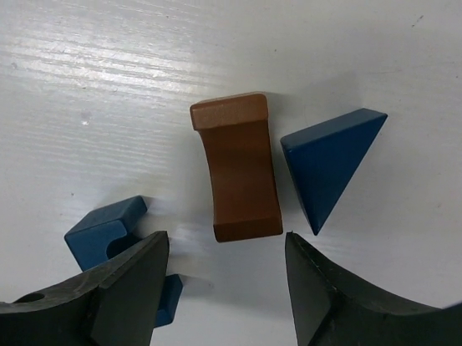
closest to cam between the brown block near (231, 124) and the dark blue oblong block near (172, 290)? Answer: The brown block
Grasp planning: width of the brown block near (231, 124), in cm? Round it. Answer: 3cm
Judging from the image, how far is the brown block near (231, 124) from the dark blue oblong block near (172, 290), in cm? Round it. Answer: 9cm
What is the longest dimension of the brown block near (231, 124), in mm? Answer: 58mm
